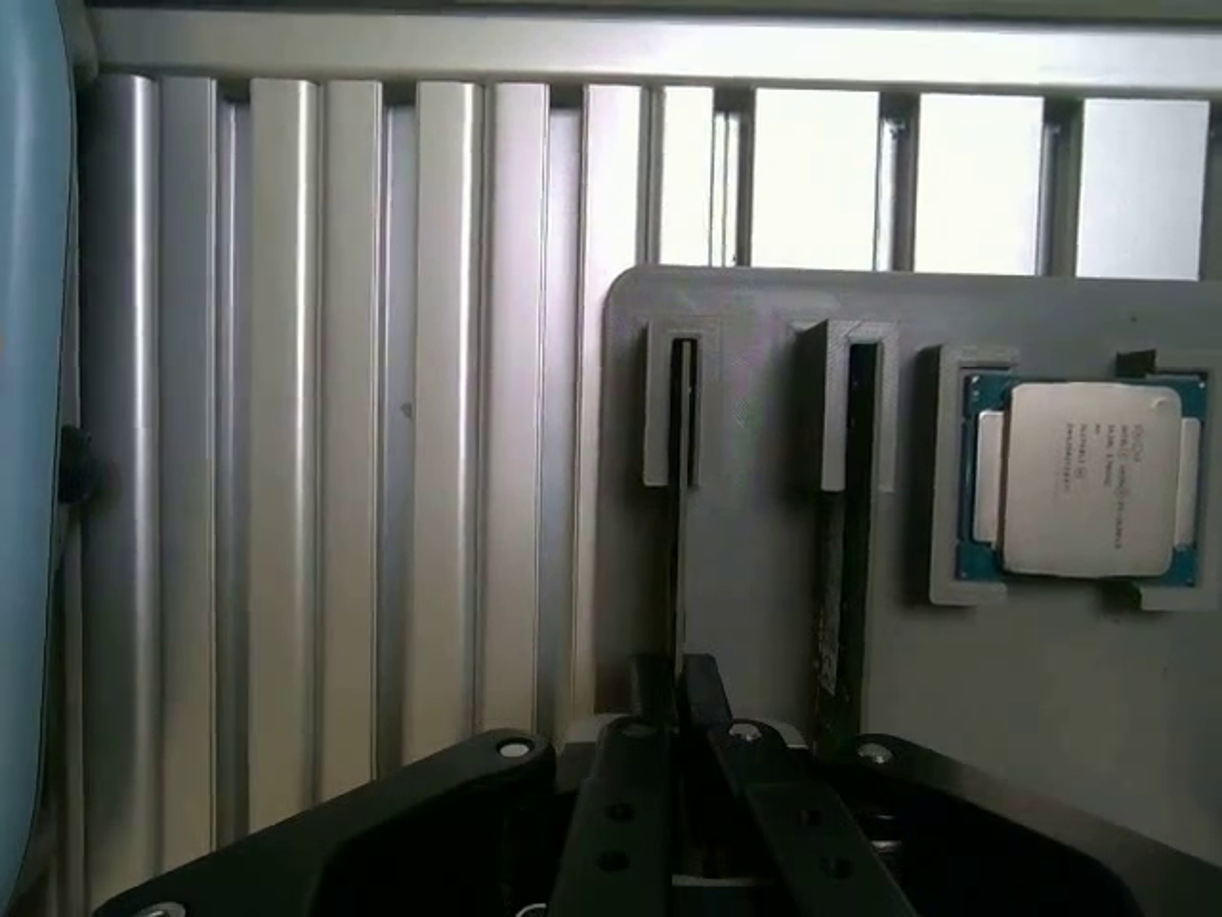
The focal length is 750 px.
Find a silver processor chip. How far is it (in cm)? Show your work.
Pixel: (1093, 447)
Endpoints: (1086, 575), (1095, 382)
Apparent size = sqrt((1095 - 1086)^2 + (575 - 382)^2) = 193 px
Physical size ≈ 4.2 cm
Distance = focal length * physical size / apparent size = 750 * 4.2 / 193 = 16.3 cm
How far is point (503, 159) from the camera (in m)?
0.18
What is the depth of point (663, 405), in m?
0.17
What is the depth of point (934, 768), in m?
0.10
